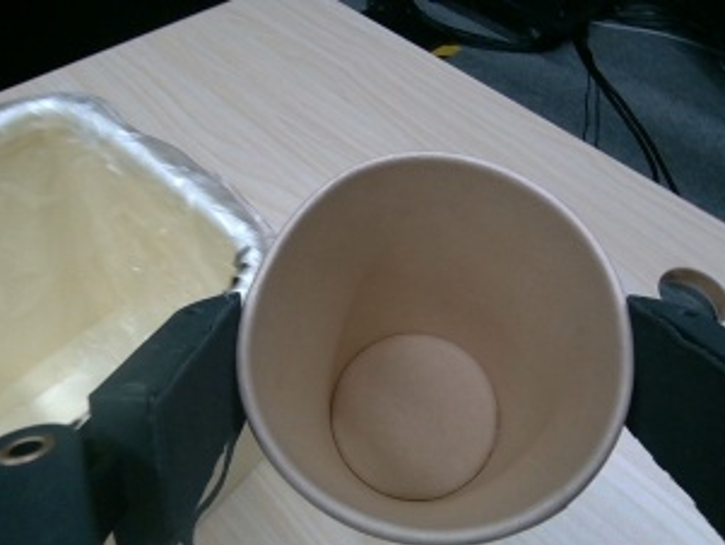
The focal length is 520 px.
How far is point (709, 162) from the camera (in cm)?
140.7
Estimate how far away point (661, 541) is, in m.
0.275
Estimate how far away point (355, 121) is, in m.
0.465
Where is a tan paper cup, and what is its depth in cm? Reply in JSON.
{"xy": [437, 362], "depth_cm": 16.7}
